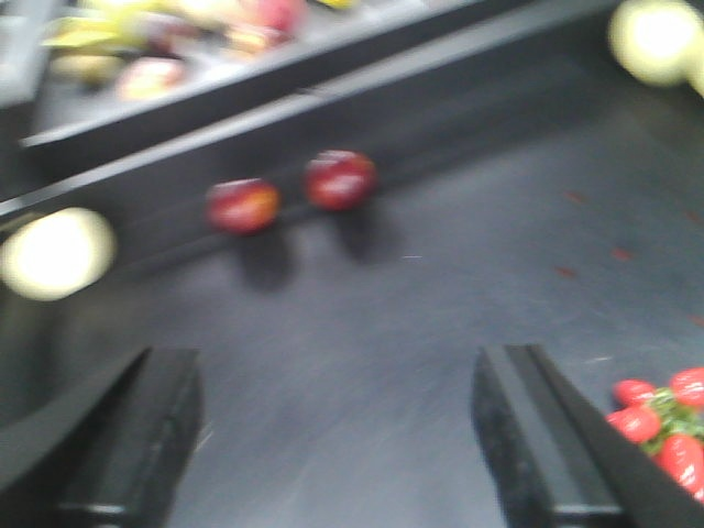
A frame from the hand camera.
> Compute the depth of pixel (409,218) in camera coordinates. In inches, please.
21.5
> Calculate the distance from pixel (259,231) to pixel (647,428). In inches, please.
15.5
> Need depth of pixel (681,361) from the camera. In inches, please.
15.2
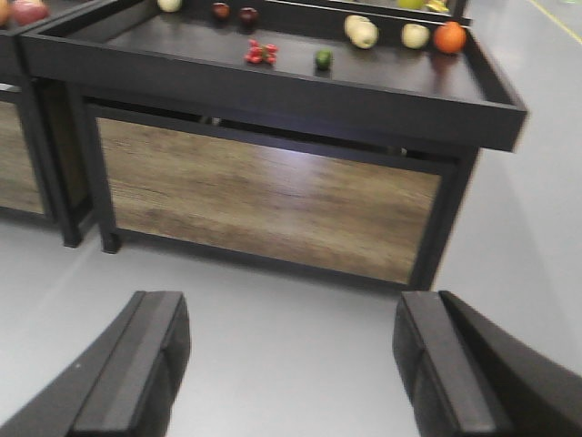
> Compute the depth of pixel (250,80) in camera coordinates. In inches, please.
39.8
> Calculate the distance from pixel (243,64) to pixel (486,260). In inches, please.
44.3
> Need depth of pixel (243,64) from the camera. In inches, please.
47.7
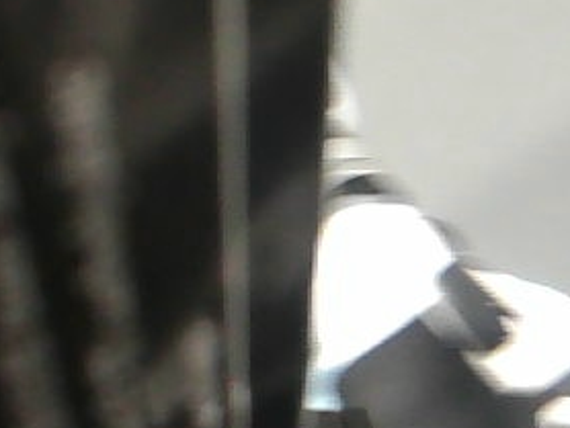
> Compute the depth of pixel (351,414) in camera coordinates. In inches, please.
4.1
> Calculate the distance from pixel (230,318) to pixel (312,58). In inches, please.
0.6
> Need depth of pixel (230,318) from the camera. In inches, please.
2.1
